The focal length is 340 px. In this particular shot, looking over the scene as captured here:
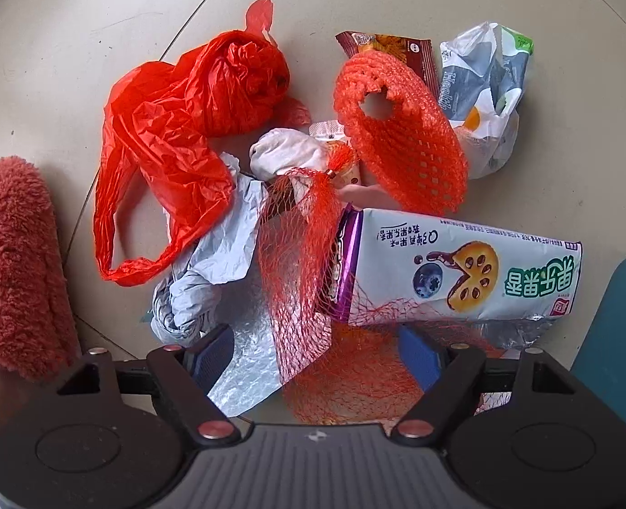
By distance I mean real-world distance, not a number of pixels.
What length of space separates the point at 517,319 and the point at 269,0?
0.26m

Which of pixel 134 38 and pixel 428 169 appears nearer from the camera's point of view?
pixel 428 169

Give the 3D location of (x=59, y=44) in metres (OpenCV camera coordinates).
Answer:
(-0.228, -0.185, 0.192)

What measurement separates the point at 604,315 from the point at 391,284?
0.23 metres

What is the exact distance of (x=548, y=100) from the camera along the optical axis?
0.21 meters

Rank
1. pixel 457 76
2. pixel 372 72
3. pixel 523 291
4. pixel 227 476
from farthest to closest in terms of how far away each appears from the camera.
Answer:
pixel 457 76
pixel 523 291
pixel 372 72
pixel 227 476

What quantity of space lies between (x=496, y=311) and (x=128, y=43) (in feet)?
1.02

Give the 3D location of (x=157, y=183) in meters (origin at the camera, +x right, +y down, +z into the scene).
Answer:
(-0.081, -0.036, 0.160)

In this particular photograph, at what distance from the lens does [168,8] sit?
0.641ft

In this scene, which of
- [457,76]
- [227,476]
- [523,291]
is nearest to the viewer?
[227,476]

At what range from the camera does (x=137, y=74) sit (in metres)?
0.16

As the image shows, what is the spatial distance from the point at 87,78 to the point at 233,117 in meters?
0.15

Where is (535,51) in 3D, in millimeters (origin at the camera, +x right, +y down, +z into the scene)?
(194, -175, 208)

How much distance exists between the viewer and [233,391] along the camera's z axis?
192 millimetres

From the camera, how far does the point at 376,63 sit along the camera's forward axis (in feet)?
0.46

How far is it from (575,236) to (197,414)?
11.65 inches

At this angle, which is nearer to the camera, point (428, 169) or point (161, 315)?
point (428, 169)

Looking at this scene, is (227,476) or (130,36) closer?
(227,476)

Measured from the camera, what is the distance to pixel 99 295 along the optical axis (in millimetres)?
210

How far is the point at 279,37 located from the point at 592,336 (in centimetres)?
34.8

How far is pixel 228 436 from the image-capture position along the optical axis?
0.06 metres

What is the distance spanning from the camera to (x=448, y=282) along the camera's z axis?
0.15 metres

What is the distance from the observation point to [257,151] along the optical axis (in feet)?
0.59
